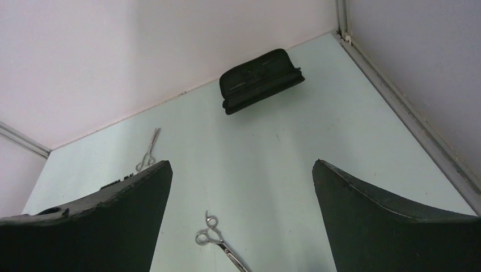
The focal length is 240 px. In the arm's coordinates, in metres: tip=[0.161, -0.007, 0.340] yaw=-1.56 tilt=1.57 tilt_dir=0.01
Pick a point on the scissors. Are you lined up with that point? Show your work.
Scissors: at (204, 239)
Going straight down, the gripper lands at: (319, 270)
Error right in the image ≈ -0.214 m
Error up in the image ≈ 0.071 m
Image right, in the arm's axes = (cos(yaw), sin(yaw)) = (cos(-1.56), sin(-1.56)) = (0.011, -1.000)
Image up, in the arm's axes = (-sin(yaw), cos(yaw)) = (1.000, 0.011)
Move = error right × image right + error up × image up = -0.214 × (0.011, -1.000) + 0.071 × (1.000, 0.011) = (0.069, 0.215) m
Goal = tip + move = (0.161, -0.007) + (0.069, 0.215) = (0.230, 0.208) m
Length of the move = √(0.069² + 0.215²) = 0.226 m
Lined up (within 0.02 m)? 0.226 ≥ 0.02, so no
